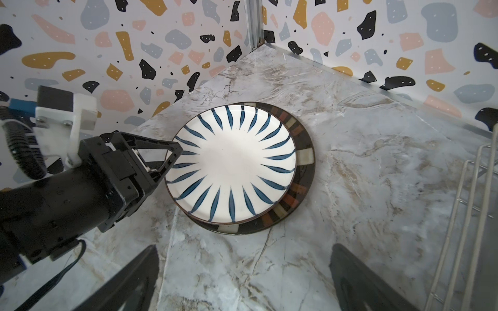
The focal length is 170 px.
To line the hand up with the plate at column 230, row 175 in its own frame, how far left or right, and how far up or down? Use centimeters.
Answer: left by 2.3, down by 5.3
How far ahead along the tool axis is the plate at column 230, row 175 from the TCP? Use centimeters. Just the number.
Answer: 15.5
